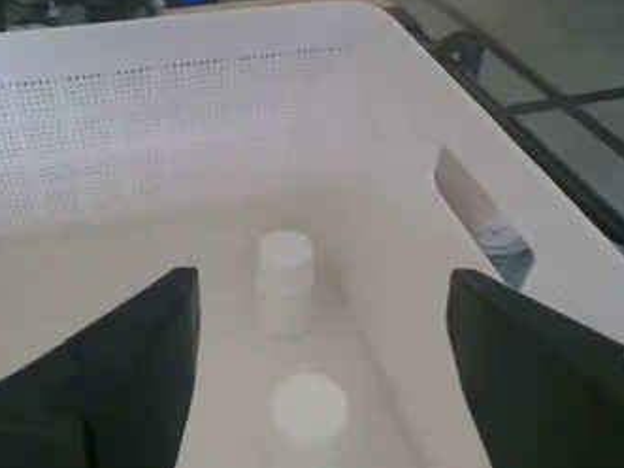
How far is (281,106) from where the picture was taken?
38.4 centimetres

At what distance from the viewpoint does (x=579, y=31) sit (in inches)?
118.27

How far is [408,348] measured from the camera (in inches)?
14.54

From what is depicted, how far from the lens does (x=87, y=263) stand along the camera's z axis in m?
0.424

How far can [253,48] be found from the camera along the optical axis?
0.349 meters

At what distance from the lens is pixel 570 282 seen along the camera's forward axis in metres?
0.226

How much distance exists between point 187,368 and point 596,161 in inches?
93.32

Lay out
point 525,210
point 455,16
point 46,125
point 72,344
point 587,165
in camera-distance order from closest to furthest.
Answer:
point 72,344, point 525,210, point 46,125, point 587,165, point 455,16

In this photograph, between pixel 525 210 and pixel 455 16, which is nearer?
pixel 525 210

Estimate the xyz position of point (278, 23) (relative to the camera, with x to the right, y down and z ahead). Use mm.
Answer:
(-20, -120, 342)

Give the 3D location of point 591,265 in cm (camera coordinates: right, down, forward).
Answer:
(9.5, 1.0, 21.8)

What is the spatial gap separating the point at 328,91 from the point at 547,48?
9.172 feet

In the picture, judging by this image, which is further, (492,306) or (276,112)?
(276,112)

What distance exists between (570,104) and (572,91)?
0.114 m

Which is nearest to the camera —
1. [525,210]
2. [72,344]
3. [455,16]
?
[72,344]

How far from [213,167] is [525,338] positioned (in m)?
0.342

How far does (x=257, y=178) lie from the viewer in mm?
420

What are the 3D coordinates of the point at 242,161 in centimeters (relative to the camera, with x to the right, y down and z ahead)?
(-4.7, -4.9, 40.6)

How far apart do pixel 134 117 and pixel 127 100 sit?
0.042ft

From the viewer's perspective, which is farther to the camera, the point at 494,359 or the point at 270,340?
the point at 270,340

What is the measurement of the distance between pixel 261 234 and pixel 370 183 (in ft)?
0.352

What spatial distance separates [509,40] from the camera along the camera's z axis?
2897mm

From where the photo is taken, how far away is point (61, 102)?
33.2cm
